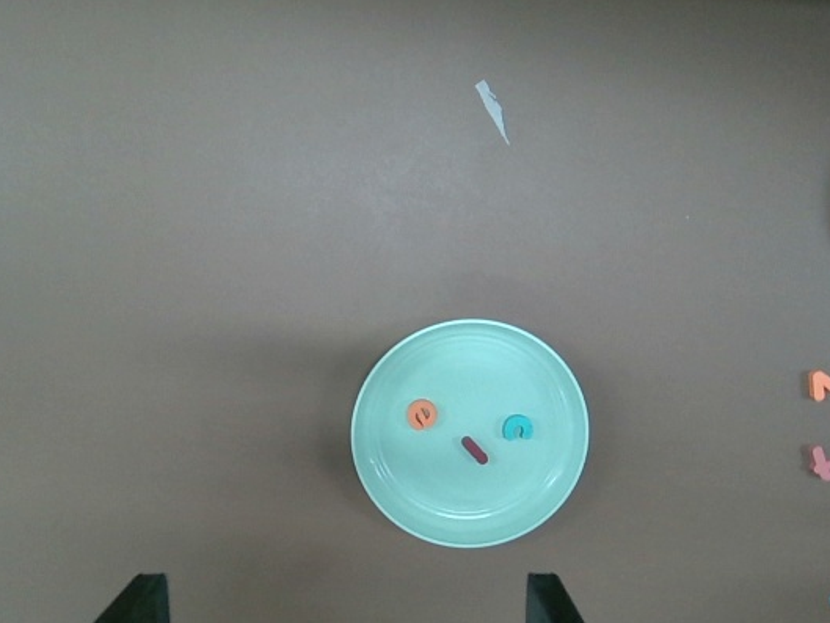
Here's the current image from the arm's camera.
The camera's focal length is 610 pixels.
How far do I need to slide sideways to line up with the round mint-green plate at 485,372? Right by 9.2 cm
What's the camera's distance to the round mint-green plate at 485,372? 51.3 cm
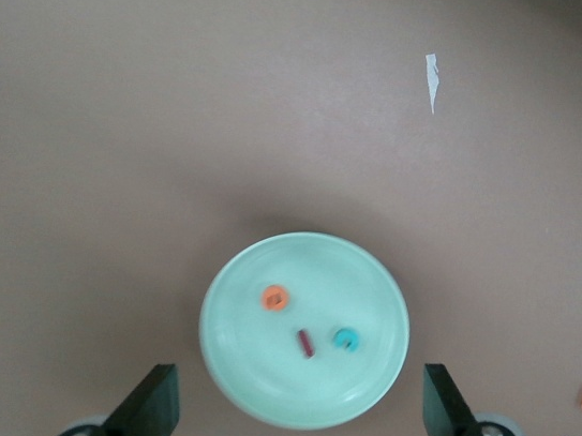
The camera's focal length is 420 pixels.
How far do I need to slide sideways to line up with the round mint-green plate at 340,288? Right by 2.2 cm
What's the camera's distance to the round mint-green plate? 40.7 cm
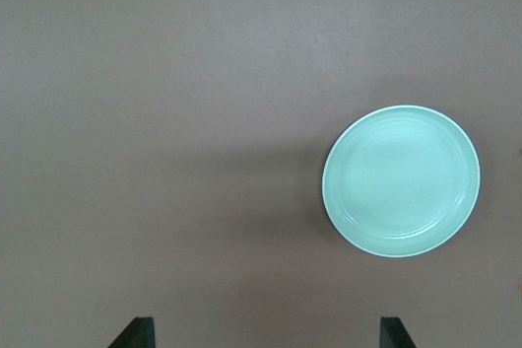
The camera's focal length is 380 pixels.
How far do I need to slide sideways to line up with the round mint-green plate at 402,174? Right by 15.2 cm
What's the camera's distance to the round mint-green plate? 49.4 cm
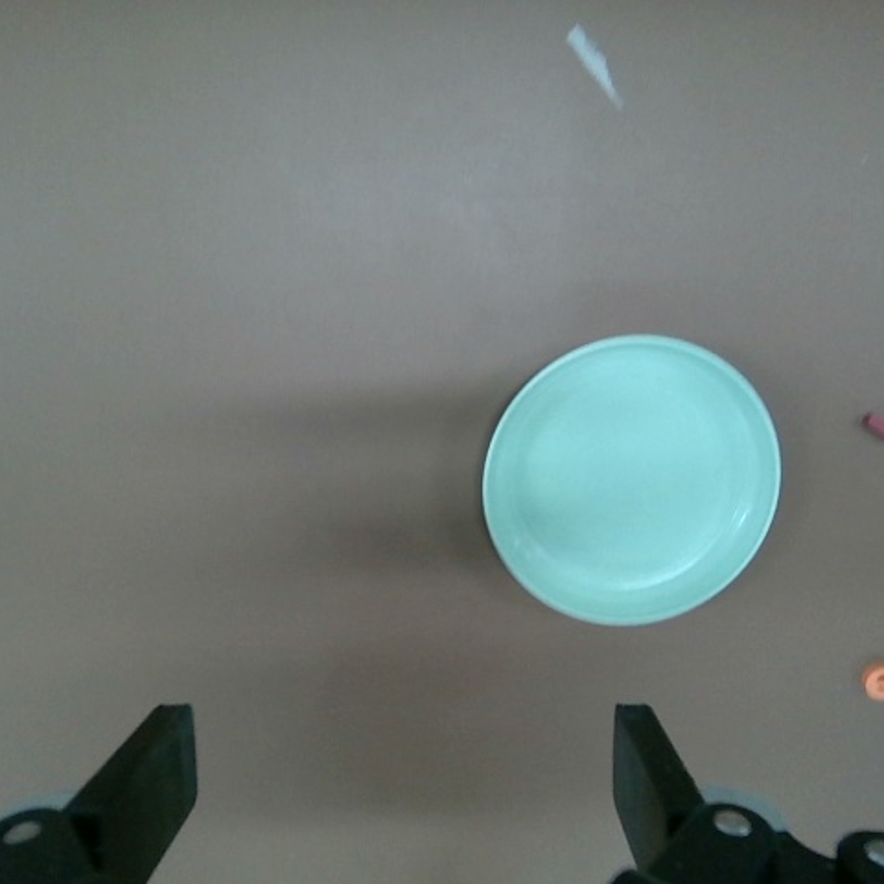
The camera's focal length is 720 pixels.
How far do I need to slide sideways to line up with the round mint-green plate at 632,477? Right by 13.4 cm
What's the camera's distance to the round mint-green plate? 48.9 cm
